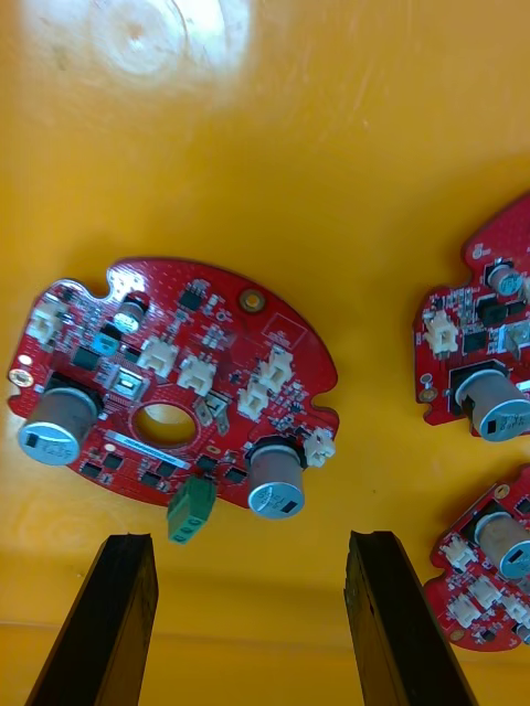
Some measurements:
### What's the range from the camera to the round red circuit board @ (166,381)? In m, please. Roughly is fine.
about 0.12 m

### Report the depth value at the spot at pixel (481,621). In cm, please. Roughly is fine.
about 17 cm

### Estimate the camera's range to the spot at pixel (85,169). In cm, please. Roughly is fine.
about 10 cm

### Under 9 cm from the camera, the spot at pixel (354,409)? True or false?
false

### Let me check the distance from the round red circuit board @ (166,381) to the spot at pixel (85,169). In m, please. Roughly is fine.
about 0.06 m

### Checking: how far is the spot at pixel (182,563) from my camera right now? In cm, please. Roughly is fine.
about 17 cm

